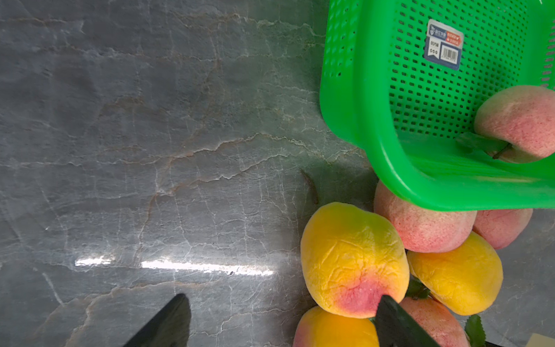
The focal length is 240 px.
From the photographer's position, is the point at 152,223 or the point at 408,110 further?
the point at 408,110

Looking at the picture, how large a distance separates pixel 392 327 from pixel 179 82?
0.164 m

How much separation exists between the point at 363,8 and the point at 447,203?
98 millimetres

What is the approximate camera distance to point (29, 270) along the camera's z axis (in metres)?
0.136

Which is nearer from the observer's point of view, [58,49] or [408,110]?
[58,49]

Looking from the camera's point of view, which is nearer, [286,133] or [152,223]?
[152,223]

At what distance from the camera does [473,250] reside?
0.208 m

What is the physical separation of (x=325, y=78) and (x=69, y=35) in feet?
0.507

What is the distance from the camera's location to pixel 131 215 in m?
0.152

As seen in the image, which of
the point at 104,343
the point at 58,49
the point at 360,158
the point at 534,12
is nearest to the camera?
the point at 58,49

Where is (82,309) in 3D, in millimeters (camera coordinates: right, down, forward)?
(-123, 81, 149)

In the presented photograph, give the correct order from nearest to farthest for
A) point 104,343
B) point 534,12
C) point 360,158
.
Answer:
point 104,343, point 360,158, point 534,12

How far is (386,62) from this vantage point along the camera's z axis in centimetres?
9.8

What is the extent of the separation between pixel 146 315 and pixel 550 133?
0.370m

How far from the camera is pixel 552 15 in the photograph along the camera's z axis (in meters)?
0.286

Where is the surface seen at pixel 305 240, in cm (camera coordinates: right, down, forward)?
(2.1, 4.6, 17.2)

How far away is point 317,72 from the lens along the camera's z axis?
0.625ft

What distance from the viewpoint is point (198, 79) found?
157mm

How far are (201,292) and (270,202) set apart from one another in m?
0.082

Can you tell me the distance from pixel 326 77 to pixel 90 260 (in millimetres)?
192

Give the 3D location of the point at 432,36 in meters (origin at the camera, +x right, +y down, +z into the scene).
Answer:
(0.151, -0.125, 0.227)

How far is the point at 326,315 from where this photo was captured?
18.1 centimetres

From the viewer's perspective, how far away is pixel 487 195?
0.442 ft
